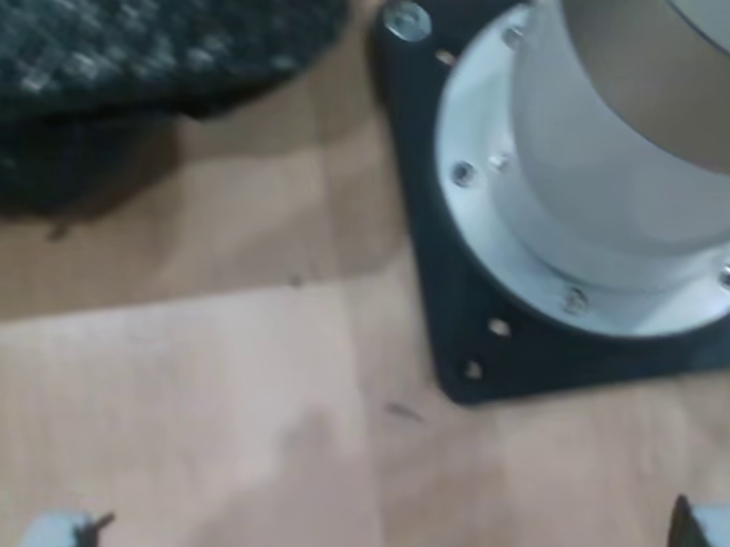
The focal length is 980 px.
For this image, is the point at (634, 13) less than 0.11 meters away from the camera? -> nope
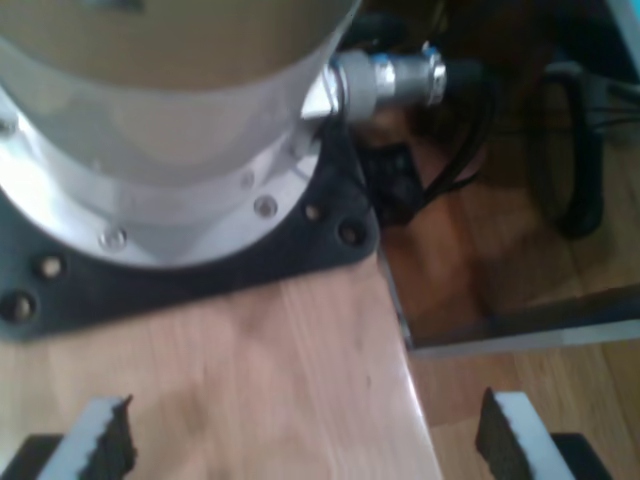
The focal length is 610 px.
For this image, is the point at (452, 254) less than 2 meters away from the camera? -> yep
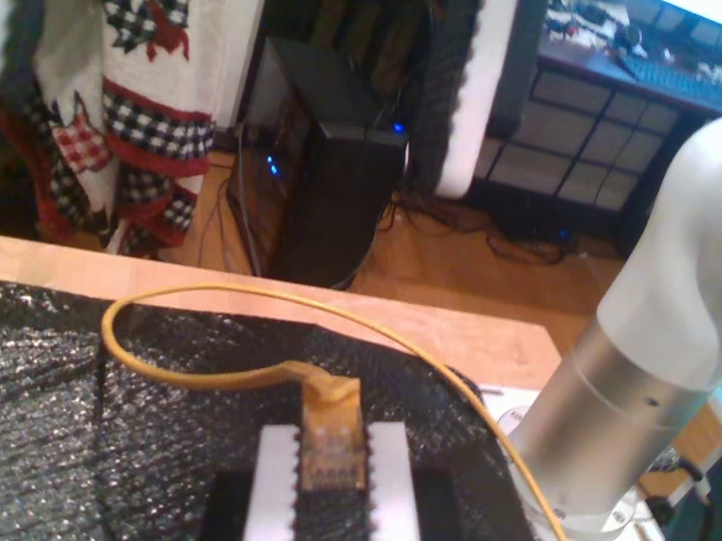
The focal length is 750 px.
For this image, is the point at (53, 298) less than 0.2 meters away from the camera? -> nope
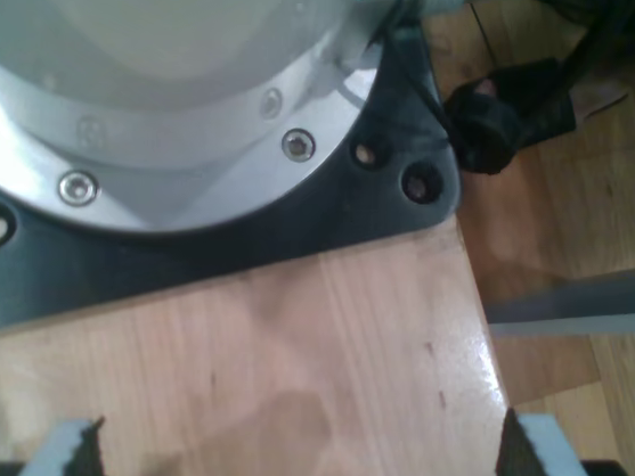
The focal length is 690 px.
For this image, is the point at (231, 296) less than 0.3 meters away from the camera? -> yep
